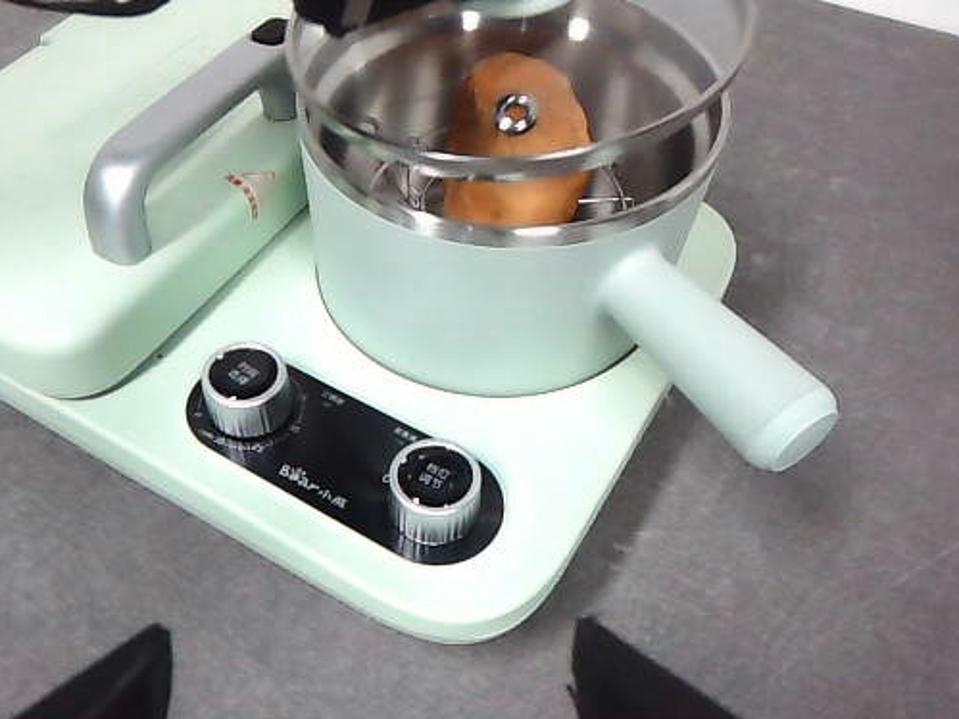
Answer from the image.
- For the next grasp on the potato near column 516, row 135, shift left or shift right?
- From what I can see, right.
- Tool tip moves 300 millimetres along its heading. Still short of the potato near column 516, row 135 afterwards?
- nope
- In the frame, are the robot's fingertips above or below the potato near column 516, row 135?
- In the frame, the robot's fingertips are below the potato near column 516, row 135.
